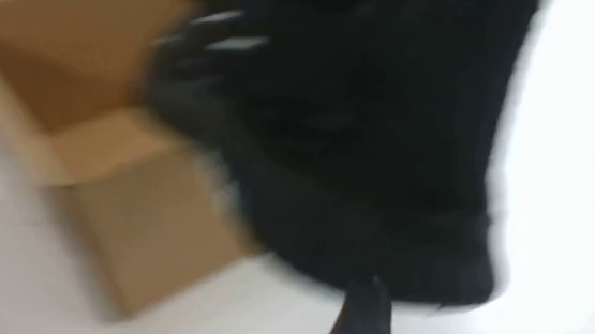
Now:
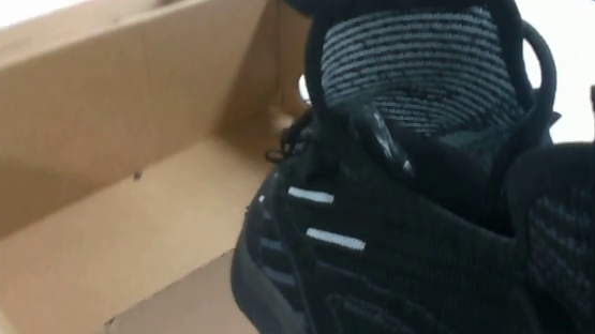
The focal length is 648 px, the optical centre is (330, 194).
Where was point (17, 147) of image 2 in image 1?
[96, 49]
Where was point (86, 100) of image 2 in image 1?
[155, 12]
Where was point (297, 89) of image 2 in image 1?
hidden
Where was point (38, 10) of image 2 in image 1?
out of view
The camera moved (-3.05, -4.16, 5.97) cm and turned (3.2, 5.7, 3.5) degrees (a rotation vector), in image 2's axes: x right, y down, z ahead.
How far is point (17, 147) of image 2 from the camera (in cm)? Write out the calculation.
In image 1: (96, 49)
Lens distortion: small
Without the rotation = (96, 49) rotated by (-3.2, -5.7, -3.5) degrees = (15, 98)
Disparity in y = 98 - 147 = -49 px
Pixels from centre = 98 - 194 = -96 px
Depth = (focal length × move down - pixels from centre × move ahead) / disparity = (648 × (-4.16) - (-96) × 5.97) / (-49) = (-2695.68 - (-573.12)) / (-49) = -2122.56 / (-49) = 43.3 cm
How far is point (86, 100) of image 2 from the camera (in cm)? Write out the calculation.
In image 1: (155, 12)
Lens distortion: small
Without the rotation = (155, 12) rotated by (-3.2, -5.7, -3.5) degrees = (77, 58)
Disparity in y = 58 - 100 = -42 px
Pixels from centre = 58 - 194 = -136 px
Depth = (focal length × move down - pixels from centre × move ahead) / disparity = (648 × (-4.16) - (-136) × 5.97) / (-42) = (-2695.68 - (-811.92)) / (-42) = -1883.76 / (-42) = 44.9 cm
